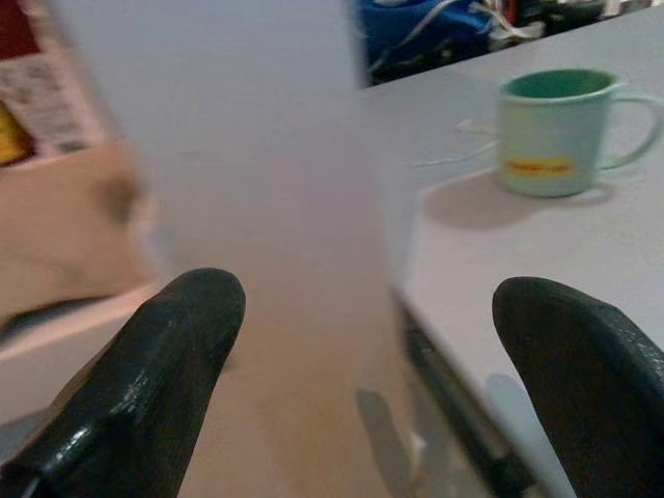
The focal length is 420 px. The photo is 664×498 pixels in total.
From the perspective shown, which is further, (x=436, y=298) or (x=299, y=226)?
(x=436, y=298)

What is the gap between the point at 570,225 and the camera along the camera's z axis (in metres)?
0.30

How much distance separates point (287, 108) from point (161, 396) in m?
0.10

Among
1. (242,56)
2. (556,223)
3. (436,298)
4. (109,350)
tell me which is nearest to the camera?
(109,350)

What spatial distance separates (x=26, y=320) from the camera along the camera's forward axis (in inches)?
7.04

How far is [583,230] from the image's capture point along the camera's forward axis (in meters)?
0.30

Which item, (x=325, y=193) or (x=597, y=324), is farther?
(x=325, y=193)

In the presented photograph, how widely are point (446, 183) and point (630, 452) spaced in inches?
13.77

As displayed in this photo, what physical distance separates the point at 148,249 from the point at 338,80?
0.09m

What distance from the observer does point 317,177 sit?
15.6 centimetres

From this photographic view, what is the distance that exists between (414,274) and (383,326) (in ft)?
0.30

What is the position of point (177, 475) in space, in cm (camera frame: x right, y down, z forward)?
(-2.6, 3.8, 7.0)

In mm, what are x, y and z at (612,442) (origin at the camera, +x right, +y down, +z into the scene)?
(42, 29, 64)

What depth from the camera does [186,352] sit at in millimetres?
69

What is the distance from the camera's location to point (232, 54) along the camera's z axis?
0.13 metres

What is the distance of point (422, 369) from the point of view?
0.786ft

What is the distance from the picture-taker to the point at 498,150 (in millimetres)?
349

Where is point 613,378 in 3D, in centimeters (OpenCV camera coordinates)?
(4.2, 2.0, 6.4)

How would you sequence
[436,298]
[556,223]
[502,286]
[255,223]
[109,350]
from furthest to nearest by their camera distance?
1. [556,223]
2. [436,298]
3. [255,223]
4. [502,286]
5. [109,350]

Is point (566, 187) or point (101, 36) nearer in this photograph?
point (101, 36)

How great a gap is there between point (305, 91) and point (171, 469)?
4.50 inches

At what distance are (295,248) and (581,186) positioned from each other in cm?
26.0

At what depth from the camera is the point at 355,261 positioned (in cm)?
18.2
